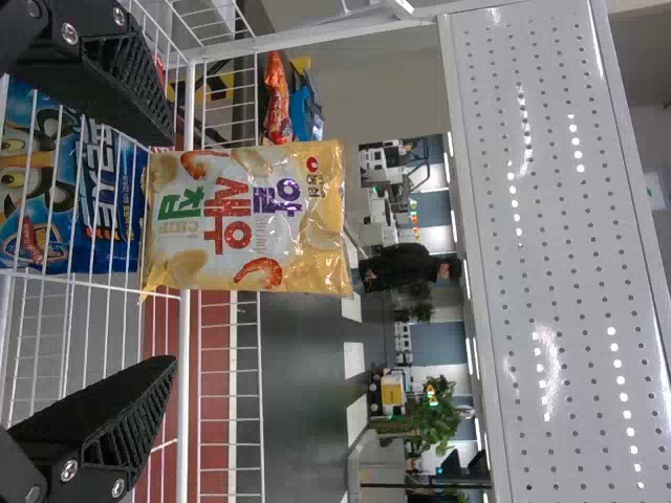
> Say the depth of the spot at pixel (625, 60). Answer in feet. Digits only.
6.3
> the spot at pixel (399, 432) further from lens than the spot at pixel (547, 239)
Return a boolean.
True
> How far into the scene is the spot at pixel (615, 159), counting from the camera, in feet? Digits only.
1.5
